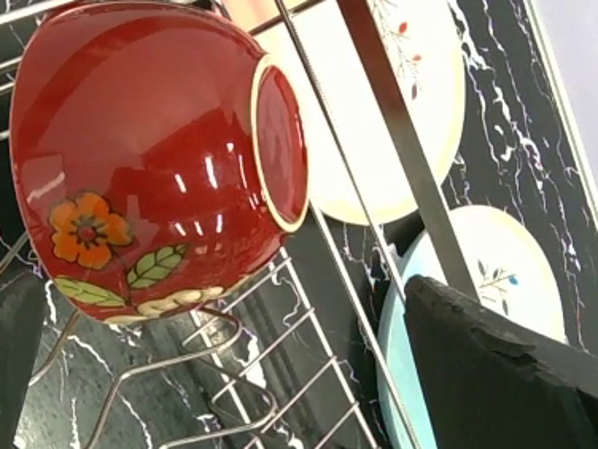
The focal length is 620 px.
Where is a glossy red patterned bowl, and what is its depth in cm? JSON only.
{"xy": [159, 153], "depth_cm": 17.1}
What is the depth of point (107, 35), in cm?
17.8
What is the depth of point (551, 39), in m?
0.59
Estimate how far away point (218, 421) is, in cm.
31.4
